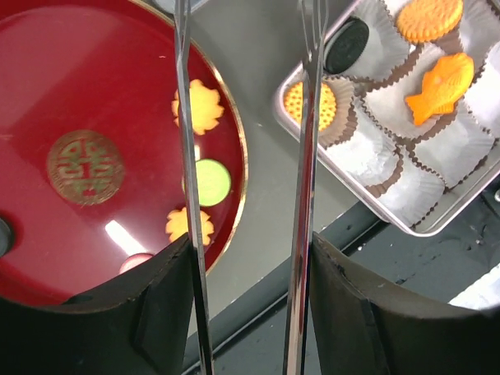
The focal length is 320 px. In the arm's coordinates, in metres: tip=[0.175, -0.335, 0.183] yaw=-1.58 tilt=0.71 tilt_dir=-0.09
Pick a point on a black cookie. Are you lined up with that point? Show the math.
Black cookie: pixel (345, 45)
Going straight down, the gripper lands at: (241, 193)
Error right in the image ~ 0.087 m
Error up in the image ~ 0.124 m
Image right, in the arm's axes = (cos(yaw), sin(yaw)) = (cos(-1.58), sin(-1.58)) = (-0.009, -1.000)
Image up, in the arm's axes = (-sin(yaw), cos(yaw)) = (1.000, -0.009)
Move = error right * image right + error up * image up = 0.087 * (-0.009, -1.000) + 0.124 * (1.000, -0.009) = (0.123, -0.088) m
New position = tip + move = (0.175, -0.335) + (0.123, -0.088) = (0.298, -0.423) m
Distance to move = sqrt(0.123**2 + (-0.088)**2) = 0.151 m
Lined up (within 0.02 m)? 0.151 >= 0.02, so no
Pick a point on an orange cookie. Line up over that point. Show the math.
Orange cookie: pixel (423, 20)
Going straight down, the gripper lands at: (241, 193)
Error right in the image ~ 0.152 m
Error up in the image ~ 0.143 m
Image right, in the arm's axes = (cos(yaw), sin(yaw)) = (cos(-1.58), sin(-1.58)) = (-0.009, -1.000)
Image up, in the arm's axes = (-sin(yaw), cos(yaw)) = (1.000, -0.009)
Move = error right * image right + error up * image up = 0.152 * (-0.009, -1.000) + 0.143 * (1.000, -0.009) = (0.142, -0.153) m
New position = tip + move = (0.175, -0.335) + (0.142, -0.153) = (0.317, -0.488) m
Distance to move = sqrt(0.142**2 + (-0.153)**2) = 0.209 m
Lined up already (within 0.02 m)? 0.209 >= 0.02, so no
